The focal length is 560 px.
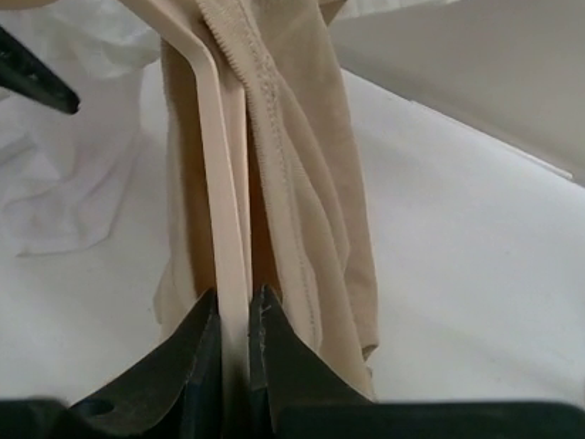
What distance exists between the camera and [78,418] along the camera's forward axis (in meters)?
0.034

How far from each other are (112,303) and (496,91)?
54.8 cm

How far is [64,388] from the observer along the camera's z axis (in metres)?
0.466

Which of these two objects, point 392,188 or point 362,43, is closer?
point 392,188

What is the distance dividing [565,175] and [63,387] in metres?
0.618

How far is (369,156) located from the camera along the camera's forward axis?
0.713m

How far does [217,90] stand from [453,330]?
44.3 centimetres

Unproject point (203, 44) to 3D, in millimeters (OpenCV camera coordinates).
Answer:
(-22, -44, 140)

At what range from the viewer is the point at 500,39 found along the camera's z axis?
27.83 inches

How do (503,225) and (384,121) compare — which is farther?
(384,121)

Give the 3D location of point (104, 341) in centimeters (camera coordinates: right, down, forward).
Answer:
(-17.2, 11.2, 50.3)

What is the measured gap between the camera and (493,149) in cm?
73.1

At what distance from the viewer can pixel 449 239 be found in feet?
2.010

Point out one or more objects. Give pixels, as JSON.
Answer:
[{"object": "t-shirt", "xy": [303, 154]}]

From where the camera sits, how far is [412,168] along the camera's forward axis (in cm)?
69.9

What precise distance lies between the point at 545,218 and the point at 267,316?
0.599 m

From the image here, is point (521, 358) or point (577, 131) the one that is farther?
point (577, 131)

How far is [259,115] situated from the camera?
0.152 m
